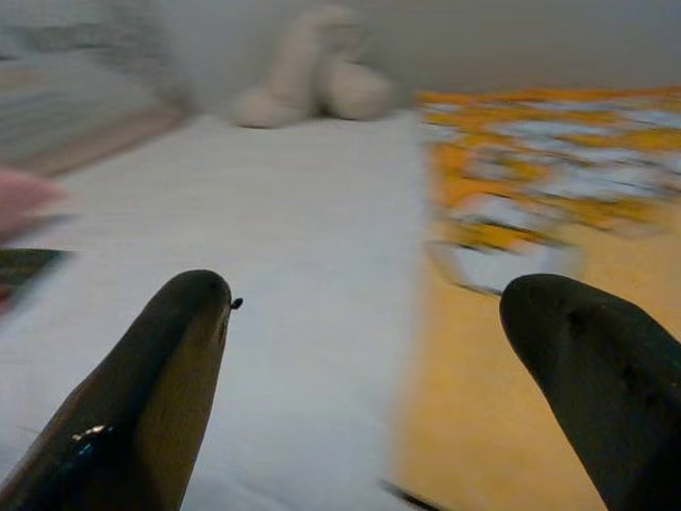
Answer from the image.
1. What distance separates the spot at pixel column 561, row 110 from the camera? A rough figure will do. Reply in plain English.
From the lens, the spot at pixel column 561, row 110 is about 41 inches away.
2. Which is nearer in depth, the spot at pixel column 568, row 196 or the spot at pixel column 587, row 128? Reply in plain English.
Of the spot at pixel column 568, row 196 and the spot at pixel column 587, row 128, the shallower in depth is the spot at pixel column 568, row 196.
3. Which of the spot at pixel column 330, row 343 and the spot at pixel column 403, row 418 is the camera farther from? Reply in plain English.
Between the spot at pixel column 330, row 343 and the spot at pixel column 403, row 418, the more distant from the lens is the spot at pixel column 330, row 343.
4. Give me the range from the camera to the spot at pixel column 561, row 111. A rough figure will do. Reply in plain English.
The spot at pixel column 561, row 111 appears at a camera distance of 41 inches.
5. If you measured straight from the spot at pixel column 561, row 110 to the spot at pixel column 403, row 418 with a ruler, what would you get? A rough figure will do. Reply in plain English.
The segment joining the spot at pixel column 561, row 110 and the spot at pixel column 403, row 418 has a length of 39 inches.
